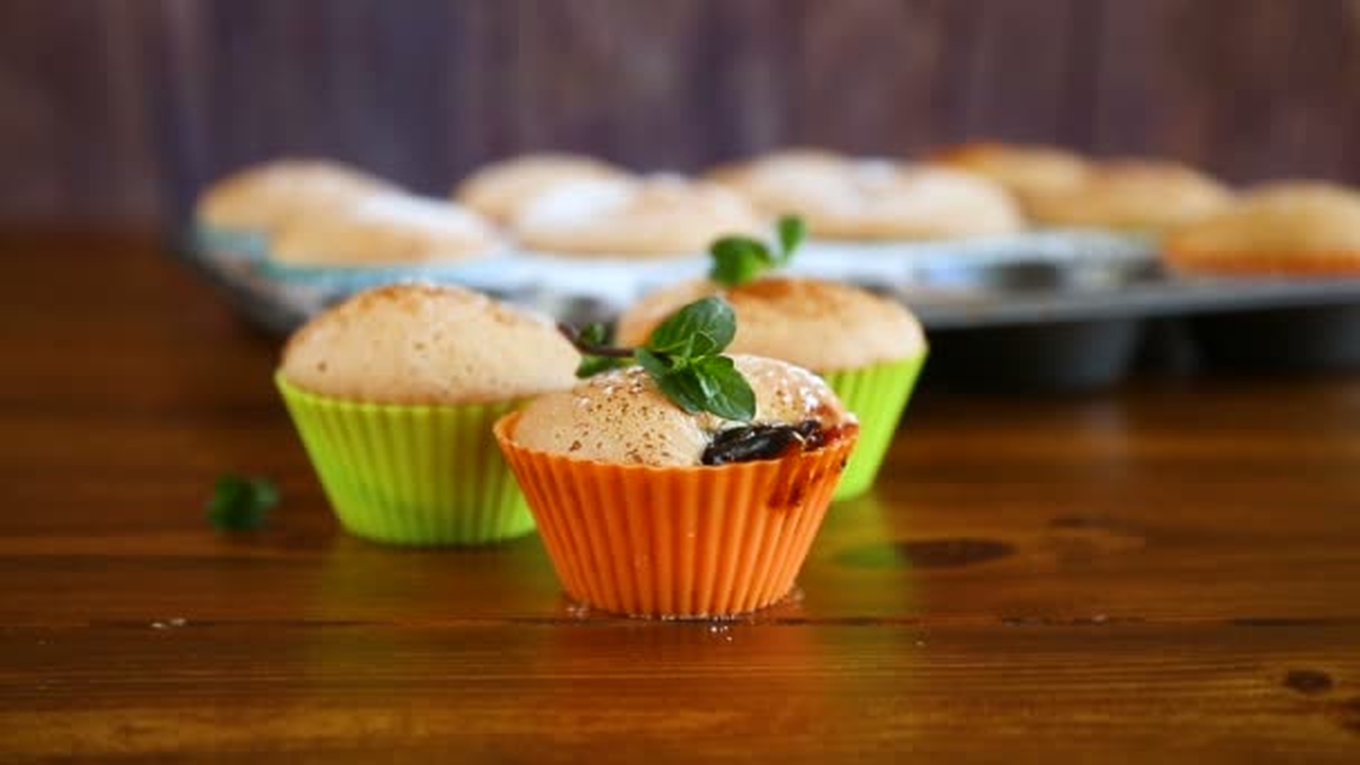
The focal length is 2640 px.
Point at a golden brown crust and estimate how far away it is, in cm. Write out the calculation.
Position in the image: (663, 423)
Edge pixels: (515, 432), (833, 397)
Size in pixels = sqrt((833 - 515)^2 + (432 - 397)^2) = 320 px
Real size: about 6.3 cm
Depth = focal length * real size / size in pixels = 2640 * 6.3 / 320 = 52.0 cm
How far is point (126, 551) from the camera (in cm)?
57.5
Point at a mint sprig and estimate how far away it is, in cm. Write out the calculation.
Position in the image: (681, 359)
Edge pixels: (562, 329), (754, 392)
Size in pixels = sqrt((754 - 562)^2 + (392 - 329)^2) = 202 px
Real size: about 4.0 cm
Depth = focal length * real size / size in pixels = 2640 * 4.0 / 202 = 52.3 cm
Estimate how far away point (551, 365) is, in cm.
58.6
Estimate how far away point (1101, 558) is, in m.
0.573
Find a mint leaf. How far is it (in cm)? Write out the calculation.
Position in the image: (696, 329)
Edge pixels: (647, 347), (734, 316)
Size in pixels = sqrt((734 - 647)^2 + (347 - 316)^2) = 92 px
Real size: about 1.8 cm
Depth = focal length * real size / size in pixels = 2640 * 1.8 / 92 = 51.7 cm
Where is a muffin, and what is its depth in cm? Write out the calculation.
Position in the image: (681, 490)
Edge pixels: (529, 495), (833, 482)
Size in pixels = sqrt((833 - 529)^2 + (495 - 482)^2) = 304 px
Real size: about 6.0 cm
Depth = focal length * real size / size in pixels = 2640 * 6.0 / 304 = 52.1 cm
